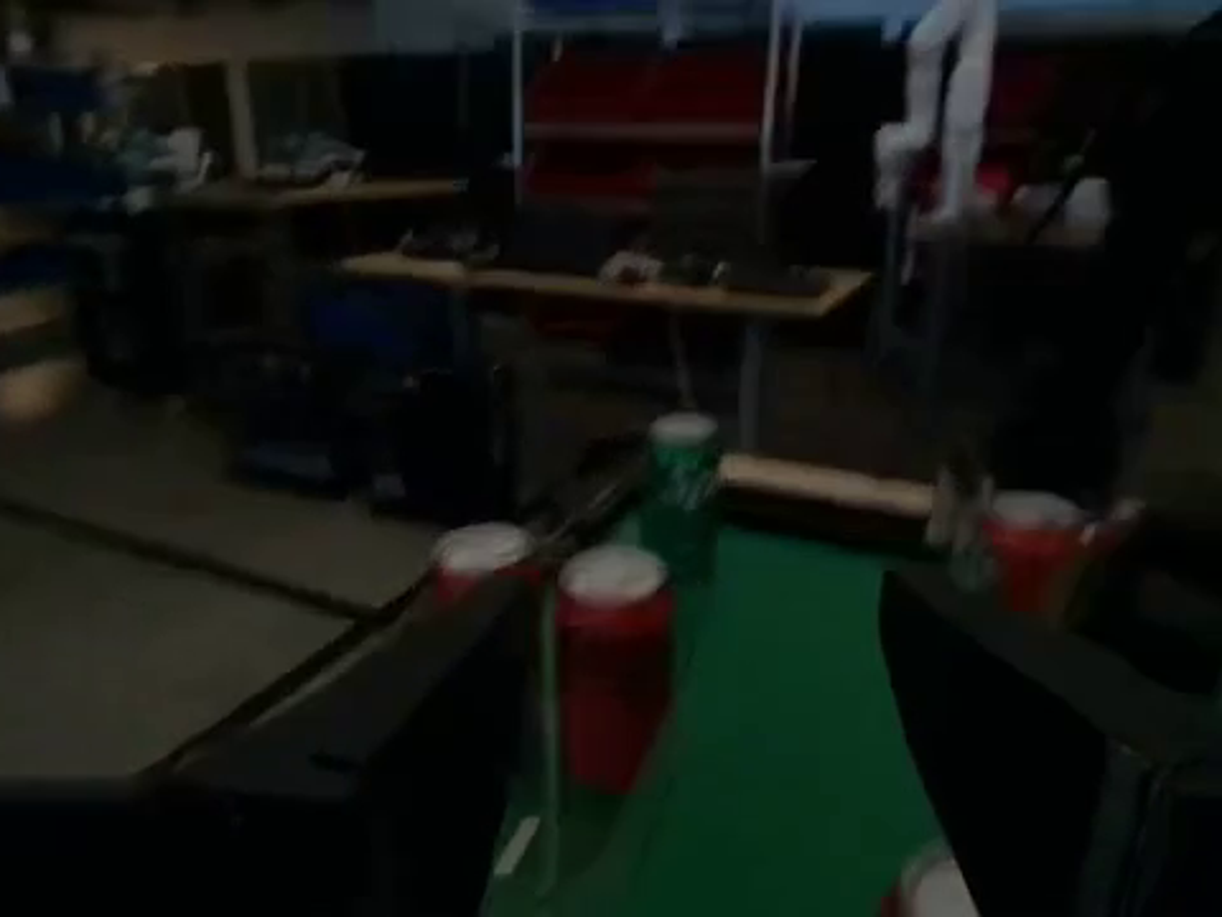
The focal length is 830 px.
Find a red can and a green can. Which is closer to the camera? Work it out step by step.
Red can: pixel (612, 612), depth ≈ 41.4 cm
Green can: pixel (686, 447), depth ≈ 65.3 cm
Depths: 41.4 < 65.3
Answer: red can
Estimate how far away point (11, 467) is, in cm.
312.8
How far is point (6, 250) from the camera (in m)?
3.714
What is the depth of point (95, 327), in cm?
372.2
